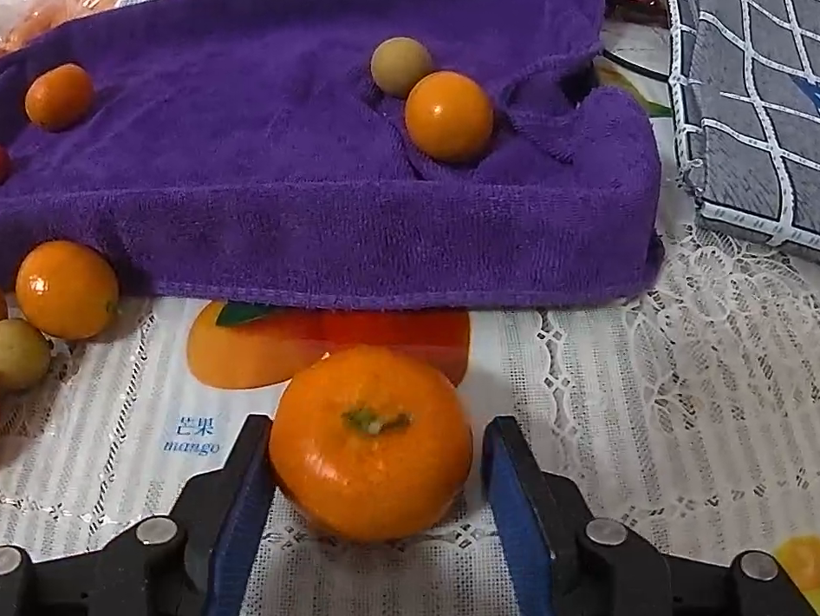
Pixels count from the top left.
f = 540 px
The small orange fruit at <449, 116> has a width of 3 cm.
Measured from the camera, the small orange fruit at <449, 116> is 17 cm away.
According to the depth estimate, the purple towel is 21 cm from the camera.
